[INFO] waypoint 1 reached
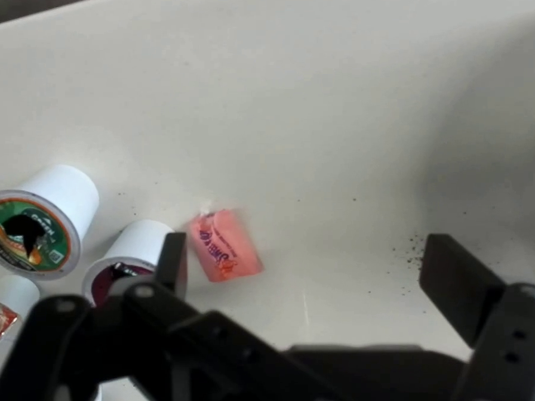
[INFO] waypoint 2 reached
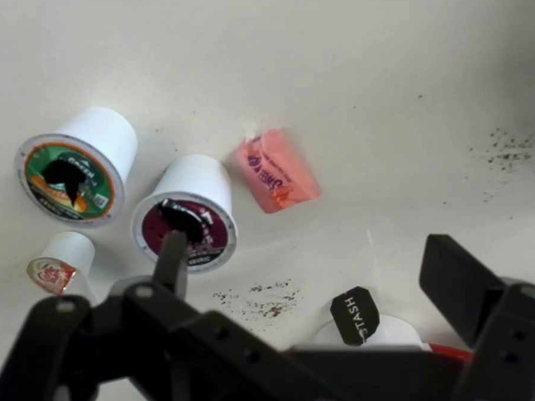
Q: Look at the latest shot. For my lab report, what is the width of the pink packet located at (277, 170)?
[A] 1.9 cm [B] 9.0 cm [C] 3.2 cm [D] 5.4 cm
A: [C]
